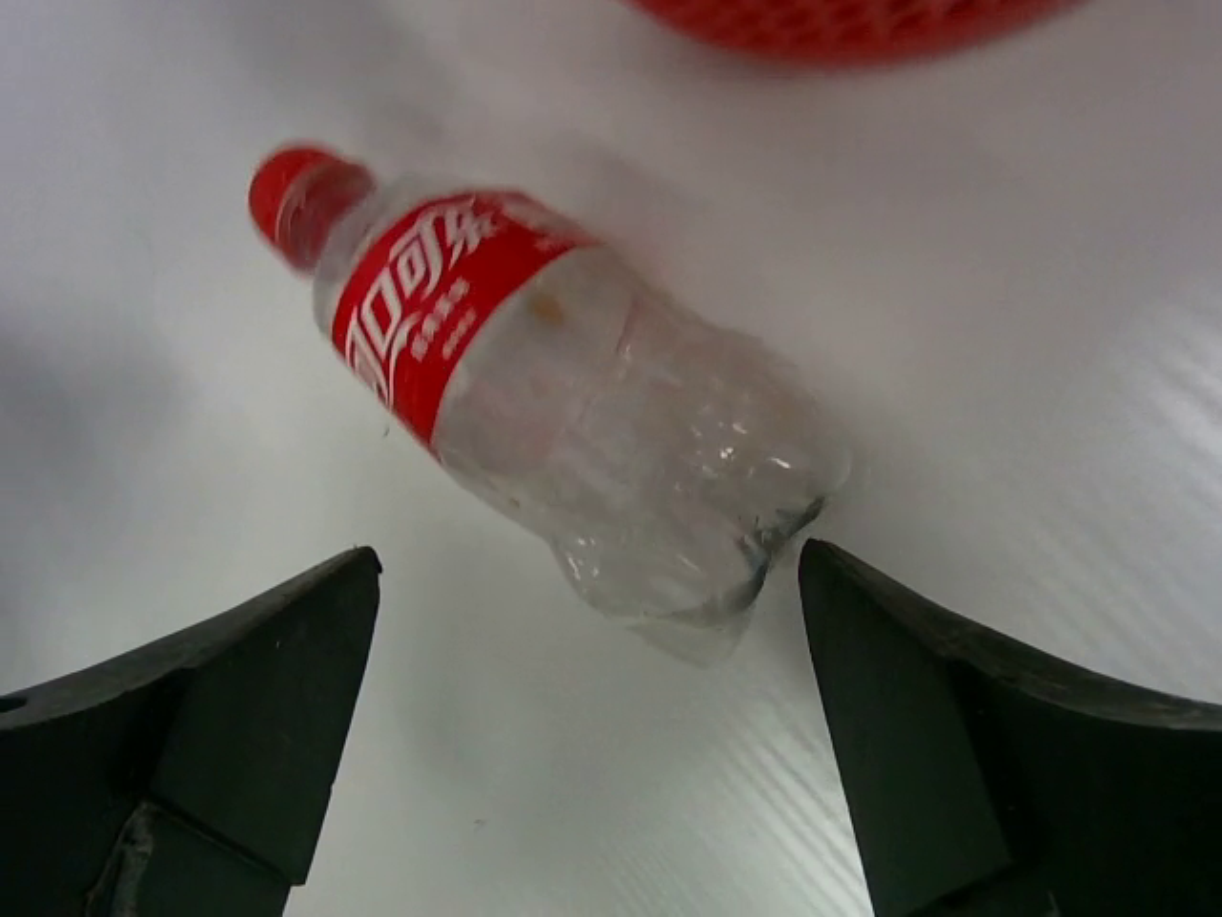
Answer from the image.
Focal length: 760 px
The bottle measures 5.4 cm across.
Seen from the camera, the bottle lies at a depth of 14.0 cm.
